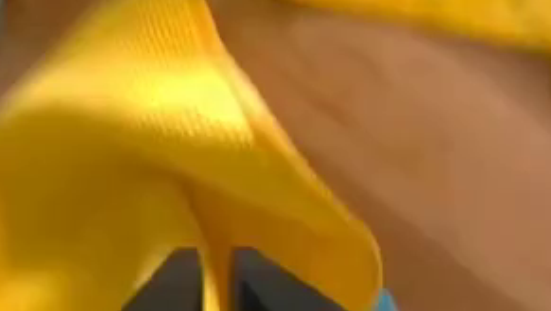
Question: Which would the camera see as farther away: the yellow microfiber towel at (135, 148) or pixel (296, 44)?
Answer: Pixel (296, 44)

Question: Say the depth of the worktop at (493, 207).
Answer: 24.0 cm

Question: How far from the camera would you say pixel (375, 36) is?
Answer: 23.6 cm

Question: For this image, determine the depth of pixel (364, 8).
Answer: 23.5 cm

